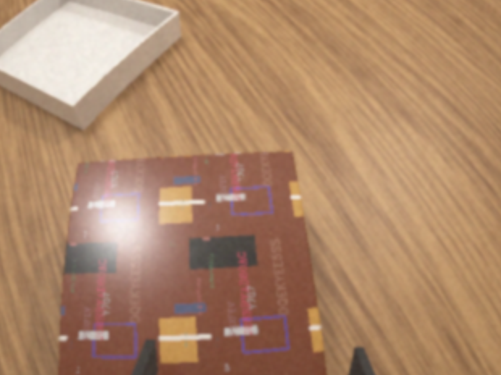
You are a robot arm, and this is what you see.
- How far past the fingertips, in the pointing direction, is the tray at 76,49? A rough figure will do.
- 21cm.
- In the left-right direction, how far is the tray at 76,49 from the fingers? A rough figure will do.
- About 15cm left, I think.
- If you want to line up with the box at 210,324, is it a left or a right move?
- I'd say left.
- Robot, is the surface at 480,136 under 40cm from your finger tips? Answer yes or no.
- Yes
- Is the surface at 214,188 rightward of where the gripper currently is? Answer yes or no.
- No
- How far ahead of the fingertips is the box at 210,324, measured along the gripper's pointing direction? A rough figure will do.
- 2cm or so.
